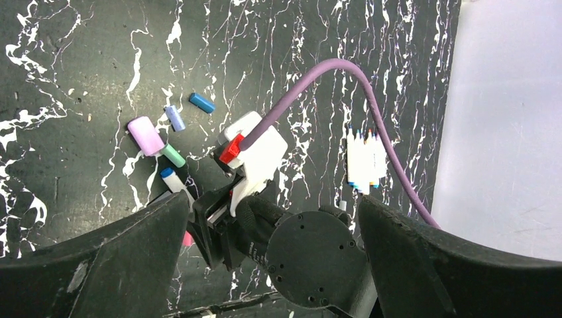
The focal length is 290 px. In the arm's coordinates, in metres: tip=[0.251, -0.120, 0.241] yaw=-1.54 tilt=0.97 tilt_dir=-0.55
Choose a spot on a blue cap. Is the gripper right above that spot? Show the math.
Blue cap: pixel (166, 172)
Where the gripper would land: (151, 159)
Error right in the image ≈ 0.013 m
Error up in the image ≈ -0.014 m
Image right, in the arm's axes = (cos(yaw), sin(yaw)) = (cos(-1.54), sin(-1.54)) = (0.031, -1.000)
Image up, in the arm's axes = (-sin(yaw), cos(yaw)) = (1.000, 0.031)
Move = error right × image right + error up × image up = 0.013 × (0.031, -1.000) + (-0.014) × (1.000, 0.031) = (-0.014, -0.013) m
Goal = tip + move = (0.251, -0.120) + (-0.014, -0.013) = (0.237, -0.133) m
Length of the move = √((-0.014)² + (-0.013)²) = 0.019 m
Lined up (within 0.02 m)? 0.019 < 0.02, so yes
